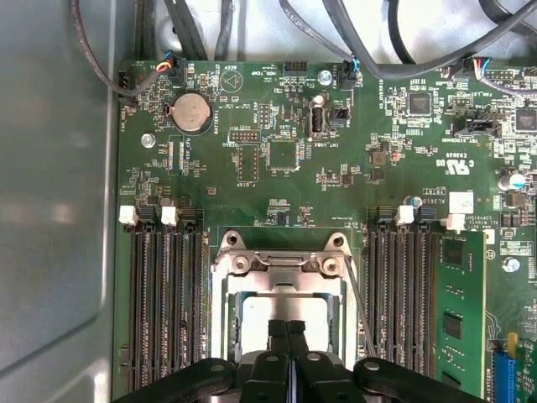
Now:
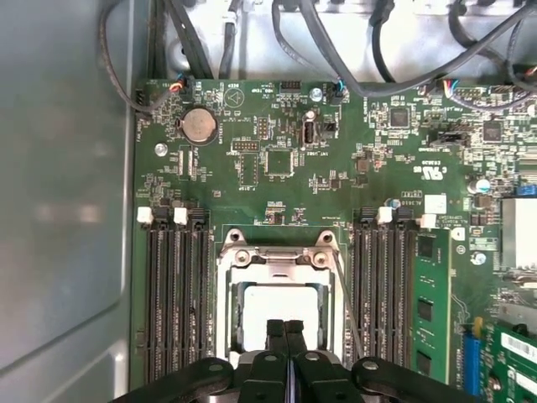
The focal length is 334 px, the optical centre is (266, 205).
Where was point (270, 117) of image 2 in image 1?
[272, 104]
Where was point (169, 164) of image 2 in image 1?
[157, 157]
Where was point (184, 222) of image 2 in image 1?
[173, 223]
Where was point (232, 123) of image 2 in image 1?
[229, 111]
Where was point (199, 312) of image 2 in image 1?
[191, 326]
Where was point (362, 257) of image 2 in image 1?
[377, 263]
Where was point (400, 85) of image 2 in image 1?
[421, 66]
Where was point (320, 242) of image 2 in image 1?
[329, 246]
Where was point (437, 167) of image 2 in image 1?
[463, 160]
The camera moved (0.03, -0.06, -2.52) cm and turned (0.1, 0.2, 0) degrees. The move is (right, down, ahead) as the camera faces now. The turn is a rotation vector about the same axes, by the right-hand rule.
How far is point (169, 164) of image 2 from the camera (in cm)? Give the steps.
Same point in image 1: (157, 157)
Lens distortion: small
With the camera's turn undone = (157, 157) rotated by (-0.1, -0.2, 0) degrees = (156, 158)
Parallax in x = 156 - 169 = -13 px
Pixels from centre = 156 - 266 = -110 px
Depth = (focal length * move right - pixels from centre * move ahead) / parallax = (334 * 0.03 - (-110) * (-2.52)) / (-13) = (10.02 - 277.2) / (-13) = -267.18 / (-13) = 20.6 cm
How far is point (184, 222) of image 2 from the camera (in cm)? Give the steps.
Same point in image 1: (173, 223)
Lens distortion: small
With the camera's turn undone = (173, 223) rotated by (-0.1, -0.2, 0) degrees = (172, 224)
Parallax in x = 172 - 184 = -12 px
Pixels from centre = 172 - 266 = -94 px
Depth = (focal length * move right - pixels from centre * move ahead) / parallax = (334 * 0.03 - (-94) * (-2.52)) / (-12) = (10.02 - 236.88) / (-12) = -226.86 / (-12) = 18.9 cm
